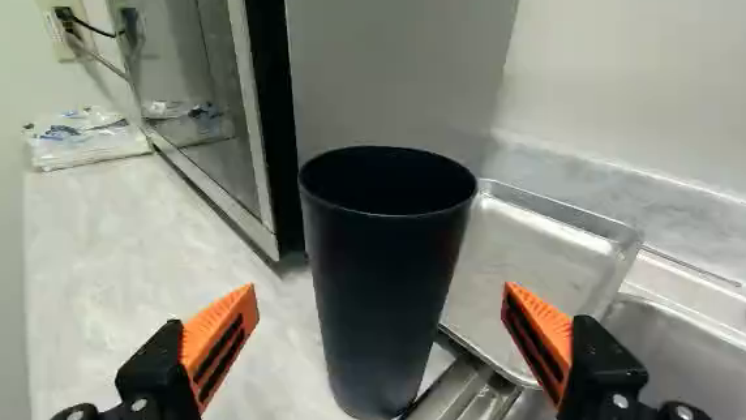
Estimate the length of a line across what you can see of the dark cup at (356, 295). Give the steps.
True span ≈ 16.2 cm
Opposite edges: (332, 388), (396, 147)
Span in the image = sqrt((396 - 332)^2 + (388 - 147)^2) = 249 px
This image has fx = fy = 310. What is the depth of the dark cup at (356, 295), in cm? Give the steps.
Distance = focal length * true span / span in the image = 310 * 16.2 / 249 = 20.2 cm
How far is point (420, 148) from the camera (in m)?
0.379
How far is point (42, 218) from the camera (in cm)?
39.5
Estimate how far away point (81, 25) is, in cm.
53.5
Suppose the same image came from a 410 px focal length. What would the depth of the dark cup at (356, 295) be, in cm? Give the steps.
Distance = focal length * true span / span in the image = 410 * 16.2 / 249 = 26.7 cm
